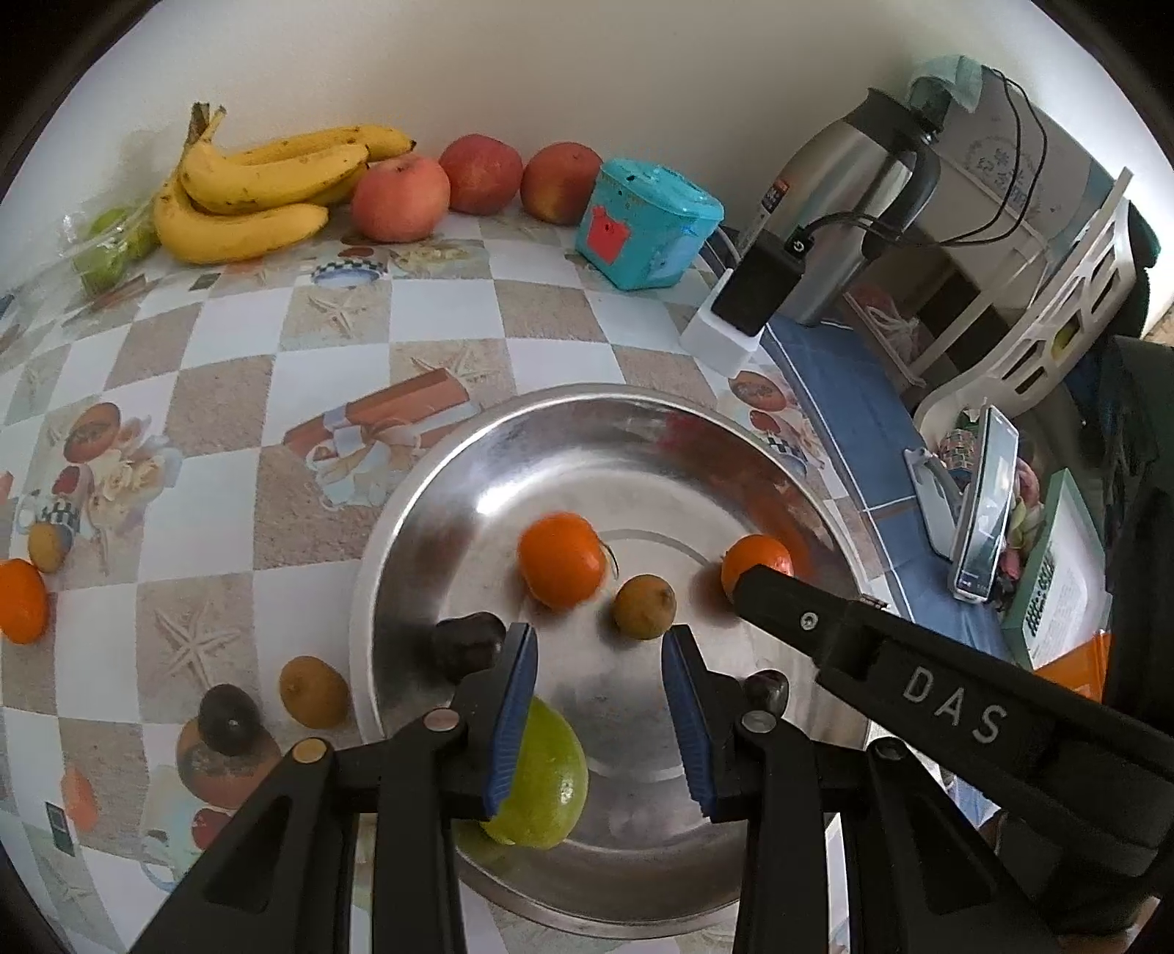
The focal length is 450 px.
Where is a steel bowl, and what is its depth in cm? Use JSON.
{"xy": [412, 558], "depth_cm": 15.2}
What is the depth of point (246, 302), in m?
0.194
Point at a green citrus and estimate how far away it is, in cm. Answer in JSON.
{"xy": [547, 778], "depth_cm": 12.0}
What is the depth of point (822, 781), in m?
0.063
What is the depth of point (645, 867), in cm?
13.7
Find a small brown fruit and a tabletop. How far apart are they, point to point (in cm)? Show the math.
Small brown fruit: at (644, 606), depth ≈ 17.3 cm
Tabletop: at (243, 382), depth ≈ 17.5 cm
Gap across the image ≈ 22.8 cm
Depth gap = 17.5 - 17.3 = 0.2 cm
Total distance = √(gap across the image² + depth gap²) = √(22.8² + 0.2²) = 22.8 cm
